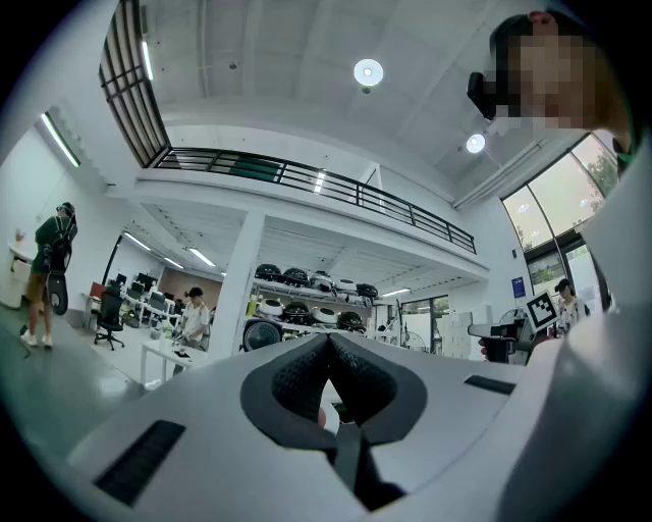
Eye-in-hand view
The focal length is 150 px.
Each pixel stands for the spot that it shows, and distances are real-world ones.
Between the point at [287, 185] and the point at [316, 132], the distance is 192 cm.
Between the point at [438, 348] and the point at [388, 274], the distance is 320 cm.
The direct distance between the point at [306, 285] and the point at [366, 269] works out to 244 cm.
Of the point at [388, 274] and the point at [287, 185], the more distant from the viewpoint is the point at [388, 274].
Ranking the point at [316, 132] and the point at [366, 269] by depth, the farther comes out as the point at [366, 269].
